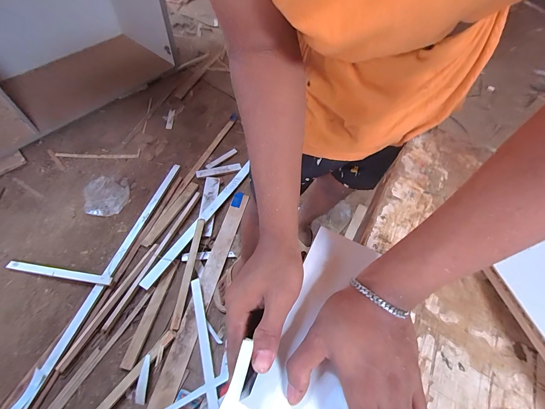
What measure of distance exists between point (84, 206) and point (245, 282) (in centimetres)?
124.0

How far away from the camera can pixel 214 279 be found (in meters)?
1.065

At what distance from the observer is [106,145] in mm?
1359

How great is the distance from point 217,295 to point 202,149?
796mm

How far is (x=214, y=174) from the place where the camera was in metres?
1.368

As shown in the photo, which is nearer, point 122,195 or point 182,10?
point 122,195

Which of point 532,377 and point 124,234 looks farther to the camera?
point 124,234

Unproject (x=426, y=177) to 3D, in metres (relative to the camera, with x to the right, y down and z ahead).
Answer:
(0.246, -0.042, 0.423)

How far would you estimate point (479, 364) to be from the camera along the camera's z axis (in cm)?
28.7

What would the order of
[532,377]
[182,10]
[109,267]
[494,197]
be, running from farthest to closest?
[182,10] → [109,267] → [532,377] → [494,197]

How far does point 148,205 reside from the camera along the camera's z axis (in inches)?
47.97

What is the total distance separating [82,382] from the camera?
845mm

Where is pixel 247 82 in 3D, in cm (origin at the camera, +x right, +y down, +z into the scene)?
(-2.9, -14.1, 30.7)

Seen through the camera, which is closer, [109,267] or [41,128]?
[109,267]

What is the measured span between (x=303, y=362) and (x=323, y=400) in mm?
41

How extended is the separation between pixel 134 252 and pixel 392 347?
1.104 metres

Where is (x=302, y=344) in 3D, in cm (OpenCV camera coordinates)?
(2.8, 13.3, 25.2)

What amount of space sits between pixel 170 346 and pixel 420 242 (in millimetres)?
954

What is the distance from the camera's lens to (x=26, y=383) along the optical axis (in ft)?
2.718

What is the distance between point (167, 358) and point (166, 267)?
32.1 centimetres

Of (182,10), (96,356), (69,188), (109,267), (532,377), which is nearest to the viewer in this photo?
(532,377)

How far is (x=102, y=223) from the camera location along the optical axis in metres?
1.150

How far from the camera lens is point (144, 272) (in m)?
1.041
